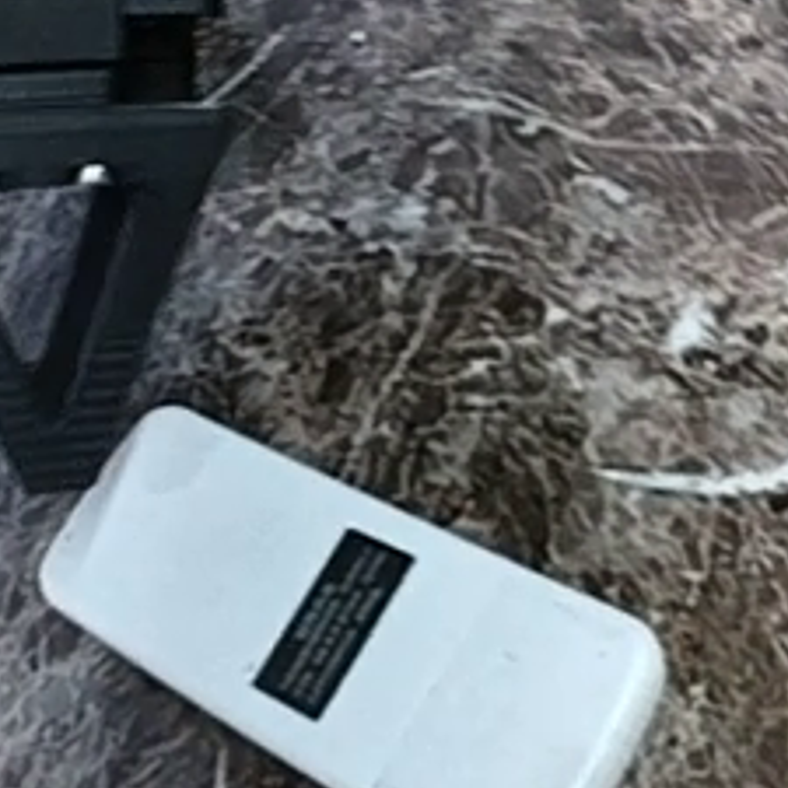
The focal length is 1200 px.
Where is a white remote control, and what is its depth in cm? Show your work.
Pixel: (436, 681)
Endpoints: (284, 759), (415, 520)
Span in the image = √((415 − 284)² + (759 − 520)²) = 273 px
Physical span ≈ 5.2 cm
Depth = focal length × physical span ÷ span in the image = 1200 × 5.2 ÷ 273 = 22.9 cm
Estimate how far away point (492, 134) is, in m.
0.305
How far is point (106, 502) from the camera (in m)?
0.258
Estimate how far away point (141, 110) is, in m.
0.202
